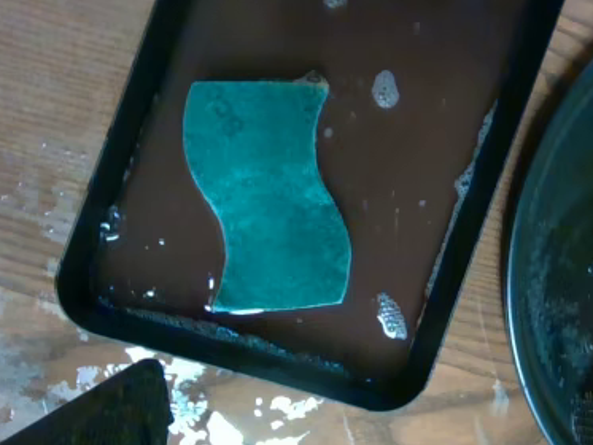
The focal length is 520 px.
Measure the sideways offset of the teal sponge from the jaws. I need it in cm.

left: 5.8

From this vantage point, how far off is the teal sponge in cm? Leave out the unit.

27.8

